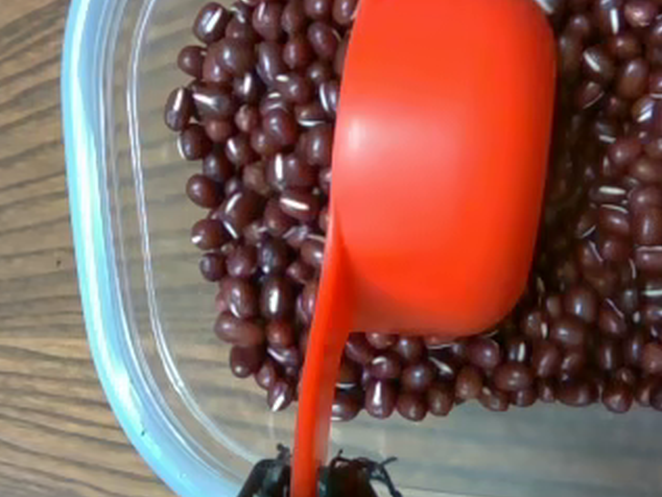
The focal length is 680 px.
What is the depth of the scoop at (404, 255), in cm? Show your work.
Actual span ≈ 3.1 cm
Opposite edges: (323, 244), (526, 272)
Apparent span = √((526 - 323)² + (272 - 244)²) = 205 px
Distance from the camera = focal length × actual span / apparent span = 680 × 3.1 / 205 = 10.3 cm
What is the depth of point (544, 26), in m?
0.103
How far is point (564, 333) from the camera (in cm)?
12.3
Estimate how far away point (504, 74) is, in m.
0.096
